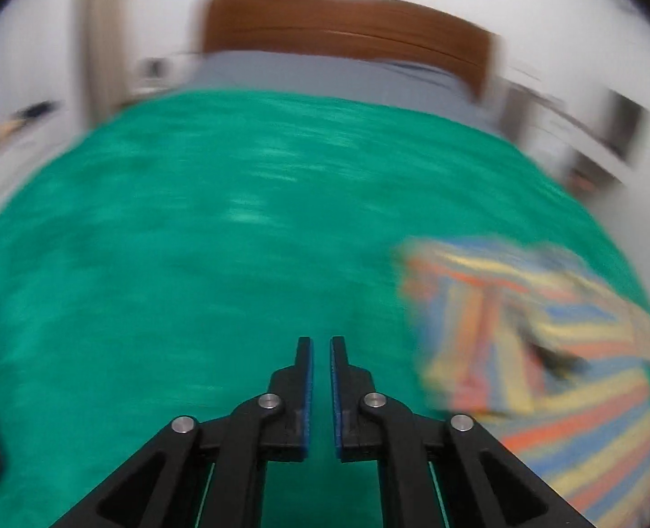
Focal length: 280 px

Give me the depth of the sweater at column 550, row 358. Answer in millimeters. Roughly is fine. 191 mm
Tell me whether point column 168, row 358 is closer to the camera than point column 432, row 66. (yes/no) yes
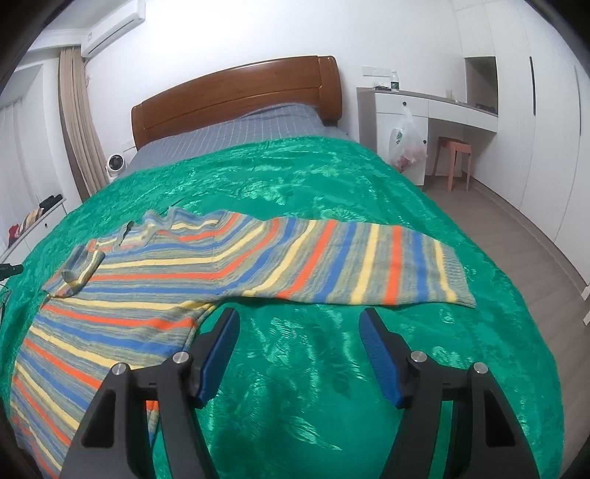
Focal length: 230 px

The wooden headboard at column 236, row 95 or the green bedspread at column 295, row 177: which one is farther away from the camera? the wooden headboard
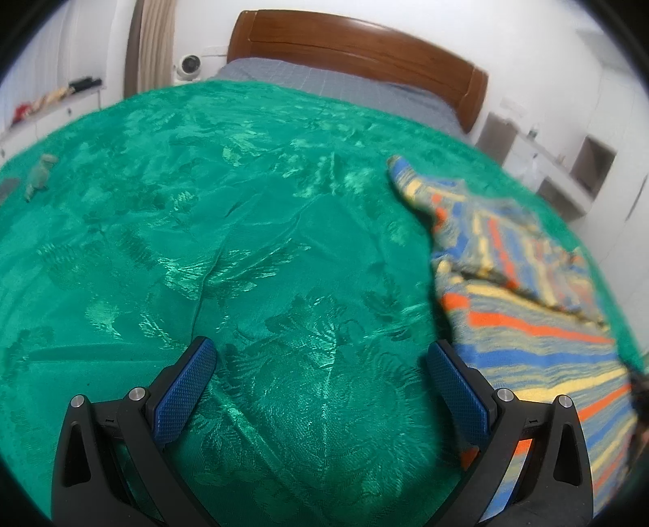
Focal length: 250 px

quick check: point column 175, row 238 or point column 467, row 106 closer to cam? point column 175, row 238
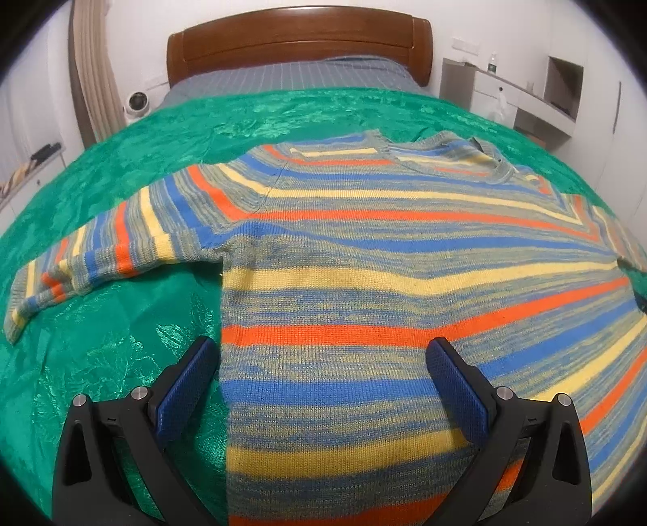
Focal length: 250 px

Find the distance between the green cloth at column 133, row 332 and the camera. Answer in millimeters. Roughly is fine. 94 mm
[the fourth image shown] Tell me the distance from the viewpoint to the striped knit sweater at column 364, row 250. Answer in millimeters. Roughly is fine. 125 mm
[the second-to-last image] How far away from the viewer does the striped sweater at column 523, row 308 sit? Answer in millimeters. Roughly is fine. 142 mm
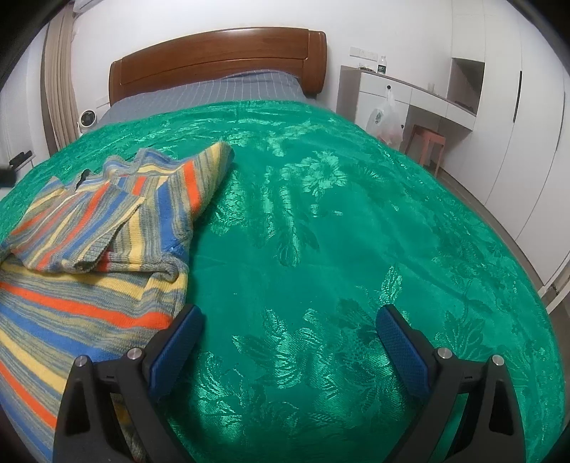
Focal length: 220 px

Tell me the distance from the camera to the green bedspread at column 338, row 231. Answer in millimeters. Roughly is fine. 167 mm
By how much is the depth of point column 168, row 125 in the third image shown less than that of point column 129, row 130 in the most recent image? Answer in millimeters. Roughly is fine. 257 mm
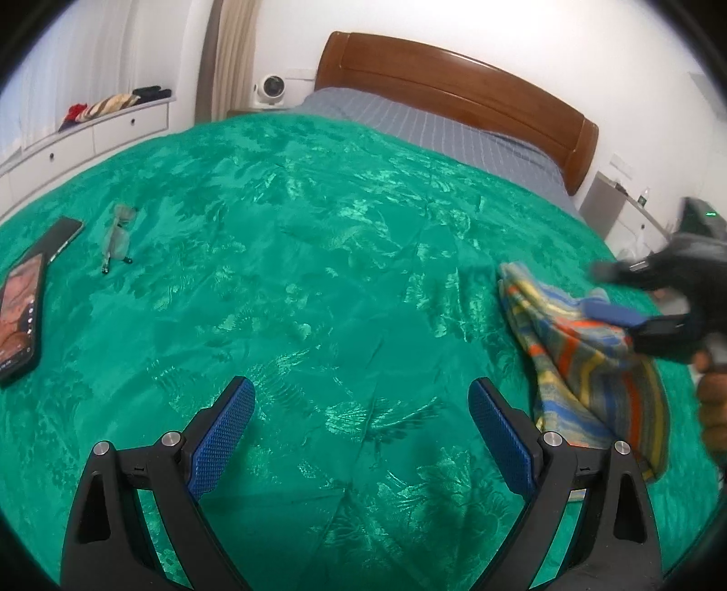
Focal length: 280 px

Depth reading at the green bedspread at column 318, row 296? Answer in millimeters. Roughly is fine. 211 mm
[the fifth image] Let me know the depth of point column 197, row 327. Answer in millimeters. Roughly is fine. 102 mm
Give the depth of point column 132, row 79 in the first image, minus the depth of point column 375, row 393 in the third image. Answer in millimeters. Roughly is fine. 1127 mm
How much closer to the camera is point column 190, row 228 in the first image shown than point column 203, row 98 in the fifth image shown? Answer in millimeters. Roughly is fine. 709 mm
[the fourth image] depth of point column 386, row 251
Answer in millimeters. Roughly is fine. 127 mm
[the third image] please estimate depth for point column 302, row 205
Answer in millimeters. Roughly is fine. 170 mm
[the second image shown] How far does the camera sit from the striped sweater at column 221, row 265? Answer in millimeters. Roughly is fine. 258 mm
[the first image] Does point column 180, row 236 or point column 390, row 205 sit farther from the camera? point column 390, row 205
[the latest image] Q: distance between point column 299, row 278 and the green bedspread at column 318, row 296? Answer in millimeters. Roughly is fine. 24 mm
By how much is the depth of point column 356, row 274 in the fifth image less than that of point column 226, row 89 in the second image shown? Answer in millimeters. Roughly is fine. 1224 mm
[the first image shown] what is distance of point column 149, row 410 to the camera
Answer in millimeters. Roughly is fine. 137 mm
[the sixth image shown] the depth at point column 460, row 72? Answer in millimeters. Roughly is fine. 1145 mm
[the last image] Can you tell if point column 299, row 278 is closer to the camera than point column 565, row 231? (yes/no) yes
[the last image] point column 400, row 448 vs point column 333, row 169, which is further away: point column 333, row 169
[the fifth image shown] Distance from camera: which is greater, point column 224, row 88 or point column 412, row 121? point column 412, row 121
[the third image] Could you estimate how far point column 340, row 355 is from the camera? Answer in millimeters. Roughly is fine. 102 mm
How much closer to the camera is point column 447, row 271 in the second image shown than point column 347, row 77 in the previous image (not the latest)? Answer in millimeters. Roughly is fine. 1066 mm
